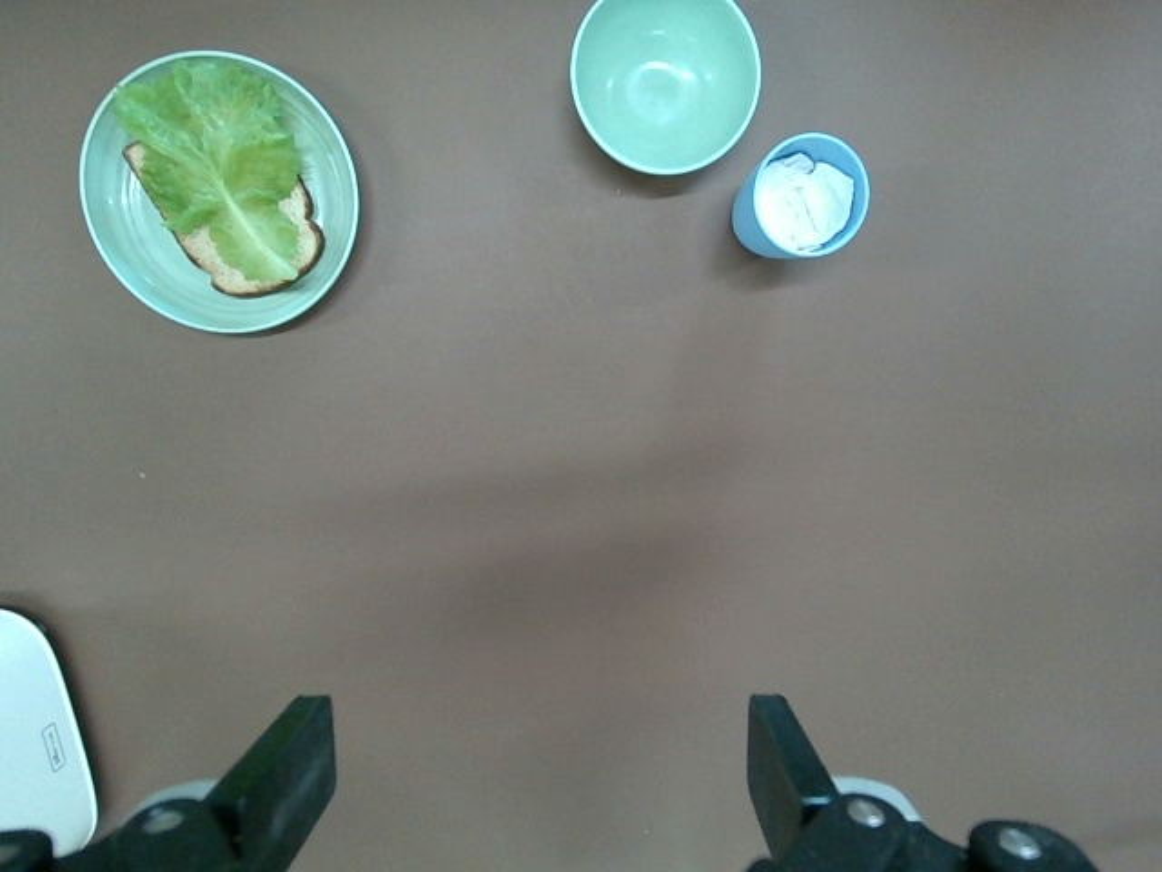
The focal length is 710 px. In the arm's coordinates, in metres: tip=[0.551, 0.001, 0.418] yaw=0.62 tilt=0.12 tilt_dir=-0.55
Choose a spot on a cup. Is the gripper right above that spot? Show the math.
Cup: pixel (821, 146)
Going straight down, the gripper lands at: (550, 420)
Offset right in the picture: about 0.189 m
Offset up in the picture: about 0.197 m
Picture right, in the arm's axes = (cos(yaw), sin(yaw)) = (cos(0.62), sin(0.62)) = (0.814, 0.581)
Picture up, in the arm's axes = (-sin(yaw), cos(yaw)) = (-0.581, 0.814)
Move = offset right * picture right + offset up * picture up = 0.189 * (0.814, 0.581) + 0.197 * (-0.581, 0.814) = (0.039, 0.270) m
New position = tip + move = (0.551, 0.001) + (0.039, 0.270) = (0.590, 0.271) m
Length of the move = sqrt(0.039^2 + 0.270^2) = 0.273 m
Lined up (within 0.02 m)? 0.273 >= 0.02, so no
